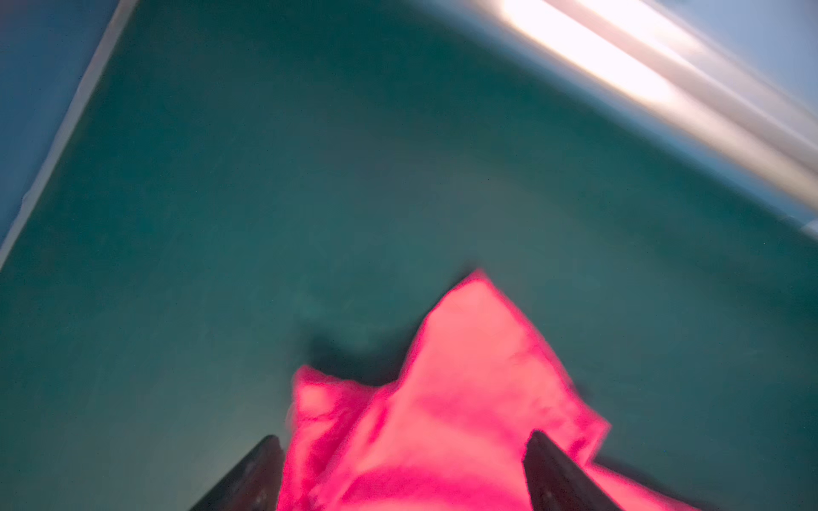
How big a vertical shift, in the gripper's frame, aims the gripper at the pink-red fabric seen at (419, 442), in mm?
down: 104
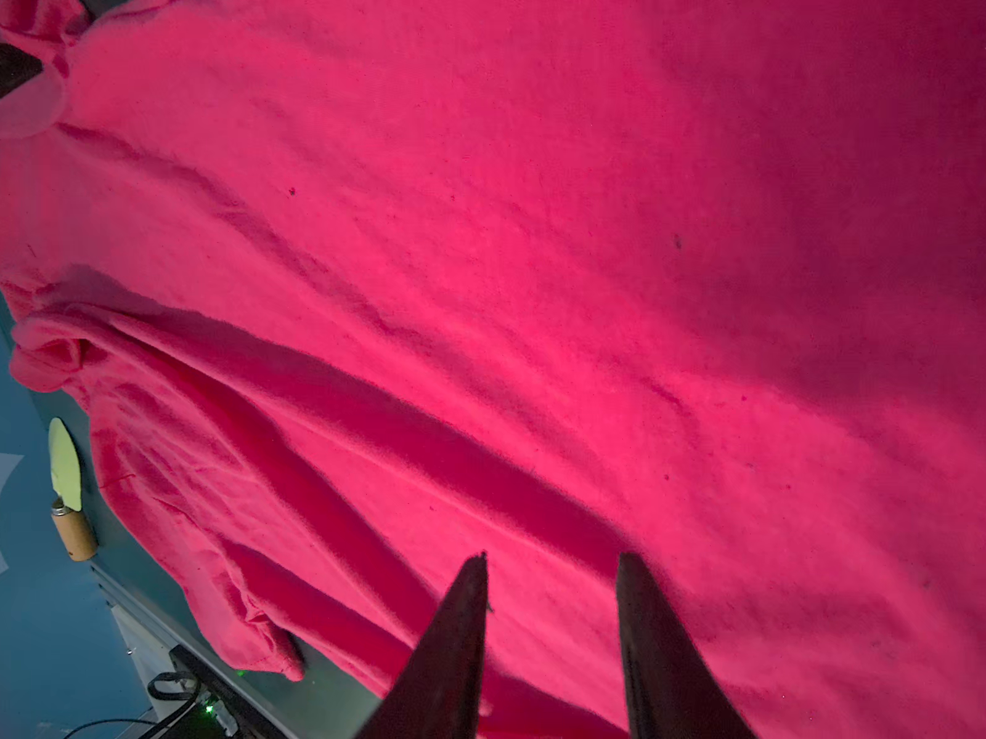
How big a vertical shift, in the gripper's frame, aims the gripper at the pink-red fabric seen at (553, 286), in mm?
up: 47
